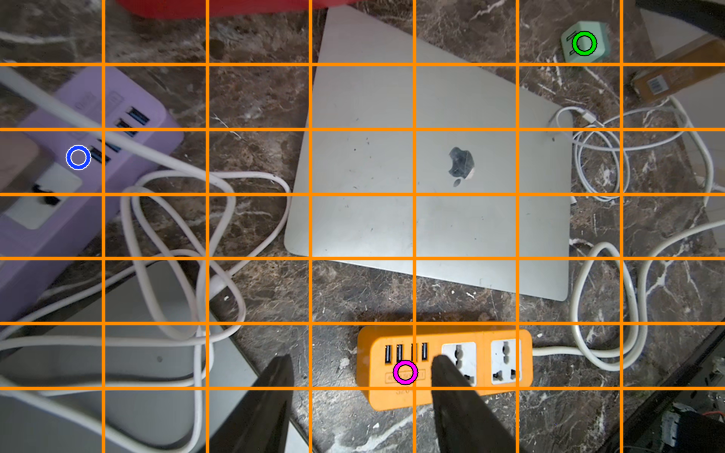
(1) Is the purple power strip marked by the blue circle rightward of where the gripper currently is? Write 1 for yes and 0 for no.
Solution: 0
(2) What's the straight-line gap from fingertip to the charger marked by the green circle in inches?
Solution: 17.2 inches.
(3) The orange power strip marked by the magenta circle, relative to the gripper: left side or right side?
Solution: Right.
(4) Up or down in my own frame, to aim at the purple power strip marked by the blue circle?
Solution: Up.
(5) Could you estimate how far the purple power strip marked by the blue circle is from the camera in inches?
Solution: 5.7 inches.
